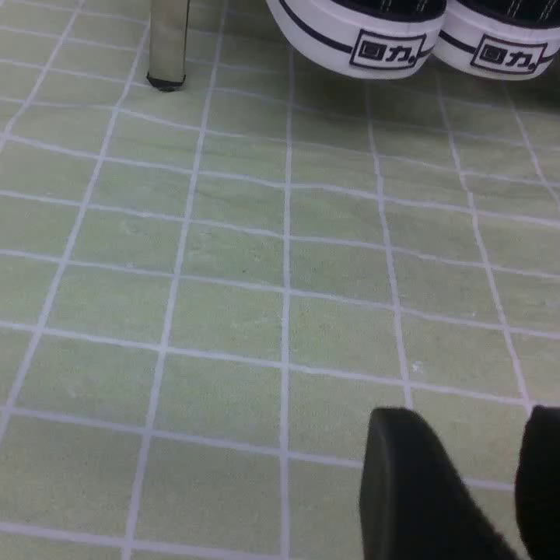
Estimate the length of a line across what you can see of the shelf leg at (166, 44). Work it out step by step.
Physical size ≈ 2.1 cm
Opposite edges: (149, 44), (186, 46)
Size in pixels = √((186 - 149)² + (46 - 44)²) = 37 px
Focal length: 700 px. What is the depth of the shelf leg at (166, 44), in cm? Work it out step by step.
Distance from the camera = focal length × physical size / size in pixels = 700 × 2.1 / 37 = 39.7 cm
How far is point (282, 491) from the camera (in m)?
0.235
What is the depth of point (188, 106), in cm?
39.8
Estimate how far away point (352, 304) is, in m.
0.302
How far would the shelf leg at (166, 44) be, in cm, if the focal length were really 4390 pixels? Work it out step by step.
Distance from the camera = focal length × physical size / size in pixels = 4390 × 2.1 / 37 = 249.2 cm
